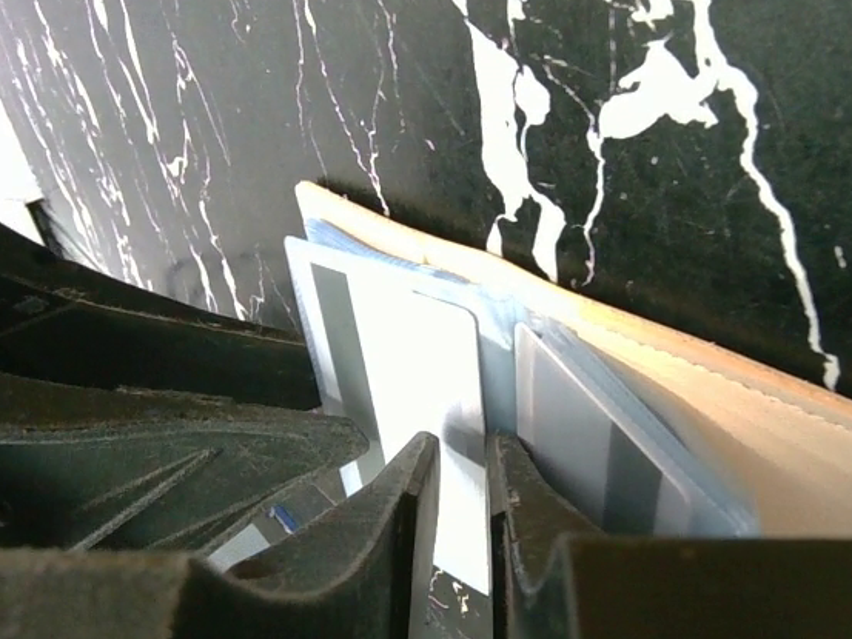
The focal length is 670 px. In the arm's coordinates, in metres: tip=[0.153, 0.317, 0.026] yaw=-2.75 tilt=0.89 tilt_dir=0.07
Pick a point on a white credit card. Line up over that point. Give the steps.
White credit card: pixel (390, 339)
Going straight down, the gripper lands at: (468, 439)
Offset right in the picture ≈ -0.022 m
Offset up in the picture ≈ 0.018 m
Picture right, in the arm's axes = (cos(yaw), sin(yaw)) = (cos(-2.75), sin(-2.75)) = (-0.924, -0.382)
Picture up, in the arm's axes = (-sin(yaw), cos(yaw)) = (0.382, -0.924)
Move = offset right * picture right + offset up * picture up = -0.022 * (-0.924, -0.382) + 0.018 * (0.382, -0.924) = (0.027, -0.008) m
Target = tip + move = (0.153, 0.317) + (0.027, -0.008) = (0.180, 0.309) m
Length of the move = sqrt(0.027^2 + (-0.008)^2) = 0.028 m
Lined up before the move (within 0.02 m)? 0.028 >= 0.02, so no
